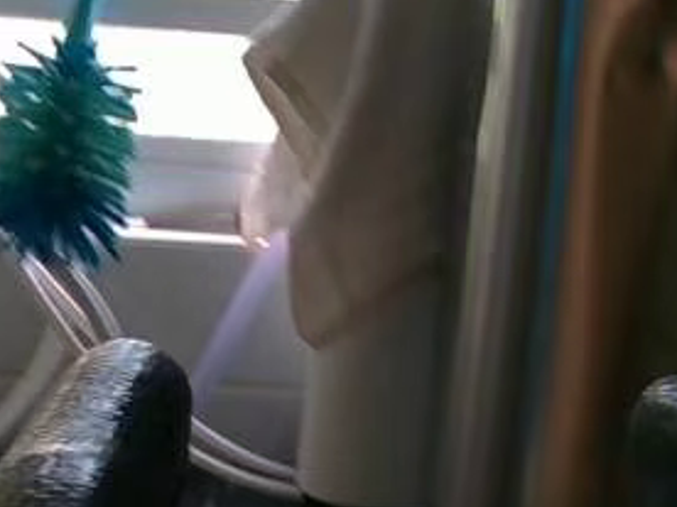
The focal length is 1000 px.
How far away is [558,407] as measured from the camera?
309 mm

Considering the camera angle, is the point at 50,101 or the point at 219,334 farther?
the point at 219,334

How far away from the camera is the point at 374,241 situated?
1.325 ft

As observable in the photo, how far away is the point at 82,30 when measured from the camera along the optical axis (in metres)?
0.398

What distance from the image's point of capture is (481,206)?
1.081 ft

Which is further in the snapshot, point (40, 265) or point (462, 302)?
point (40, 265)

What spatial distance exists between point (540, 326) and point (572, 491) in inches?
2.07

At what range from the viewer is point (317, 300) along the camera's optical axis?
0.405 metres

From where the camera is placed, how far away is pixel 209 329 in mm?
518

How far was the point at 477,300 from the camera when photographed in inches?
12.94

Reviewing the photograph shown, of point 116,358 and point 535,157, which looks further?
point 535,157

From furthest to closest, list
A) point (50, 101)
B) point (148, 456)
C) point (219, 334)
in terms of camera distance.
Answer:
point (219, 334)
point (50, 101)
point (148, 456)

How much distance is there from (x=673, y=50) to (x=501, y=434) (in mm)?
126

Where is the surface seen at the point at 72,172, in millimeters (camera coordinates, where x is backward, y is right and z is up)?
(-377, -102, 31)

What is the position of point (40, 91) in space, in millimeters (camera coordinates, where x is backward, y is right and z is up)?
(-382, -115, 62)

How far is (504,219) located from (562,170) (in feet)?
0.079

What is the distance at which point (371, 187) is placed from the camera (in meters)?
0.402

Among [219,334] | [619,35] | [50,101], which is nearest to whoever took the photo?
[619,35]

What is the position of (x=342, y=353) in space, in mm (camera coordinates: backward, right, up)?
(-411, 1, -42)

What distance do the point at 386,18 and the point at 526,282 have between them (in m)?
0.144

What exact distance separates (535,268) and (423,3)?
0.144m

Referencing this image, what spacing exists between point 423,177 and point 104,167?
0.126 m

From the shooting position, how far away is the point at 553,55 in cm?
31.3
